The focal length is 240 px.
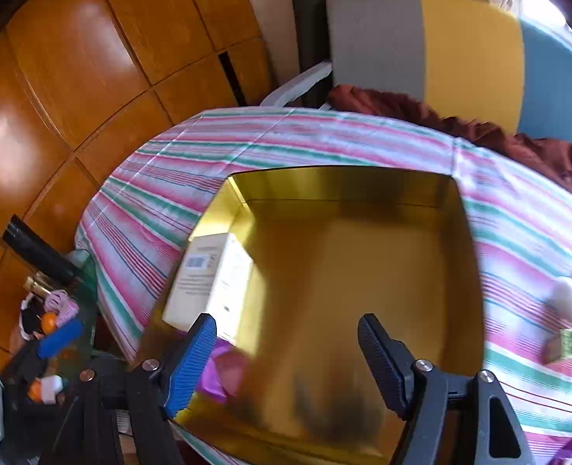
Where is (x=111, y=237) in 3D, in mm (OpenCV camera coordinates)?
(-361, 3, 400)

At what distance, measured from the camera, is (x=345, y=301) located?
21.0 cm

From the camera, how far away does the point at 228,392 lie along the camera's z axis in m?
0.182

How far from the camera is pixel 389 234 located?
241 millimetres

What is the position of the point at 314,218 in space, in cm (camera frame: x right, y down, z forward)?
(3.3, -1.6, 28.1)

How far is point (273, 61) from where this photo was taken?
1.162 metres

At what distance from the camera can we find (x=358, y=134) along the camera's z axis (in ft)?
1.225

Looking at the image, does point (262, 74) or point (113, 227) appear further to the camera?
point (262, 74)

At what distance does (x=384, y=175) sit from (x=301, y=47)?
99.5 centimetres

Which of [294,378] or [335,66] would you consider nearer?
[294,378]

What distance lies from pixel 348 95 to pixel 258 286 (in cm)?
45.5

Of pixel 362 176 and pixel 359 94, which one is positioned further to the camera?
pixel 359 94

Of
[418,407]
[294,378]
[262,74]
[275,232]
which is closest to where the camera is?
[418,407]

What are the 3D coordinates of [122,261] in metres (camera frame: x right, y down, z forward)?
(-0.284, 0.044, 0.345)

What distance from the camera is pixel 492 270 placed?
0.179 meters

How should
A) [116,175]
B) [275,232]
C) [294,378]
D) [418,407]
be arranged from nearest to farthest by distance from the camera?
[418,407]
[294,378]
[275,232]
[116,175]

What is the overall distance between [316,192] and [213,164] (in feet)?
0.814

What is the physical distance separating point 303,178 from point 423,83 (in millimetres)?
756

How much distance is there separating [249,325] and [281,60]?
56.38 inches

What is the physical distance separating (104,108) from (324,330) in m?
0.937

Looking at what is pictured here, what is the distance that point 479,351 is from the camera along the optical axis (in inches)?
4.41

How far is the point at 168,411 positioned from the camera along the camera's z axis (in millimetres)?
53

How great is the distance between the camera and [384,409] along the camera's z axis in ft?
0.463
